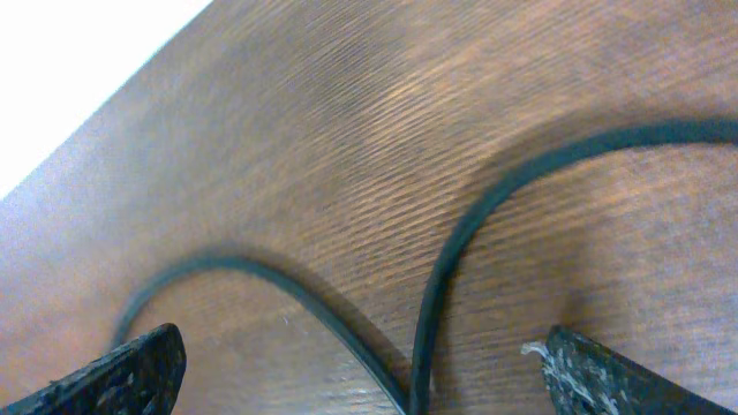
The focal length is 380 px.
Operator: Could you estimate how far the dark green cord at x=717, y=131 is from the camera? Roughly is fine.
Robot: 87 mm
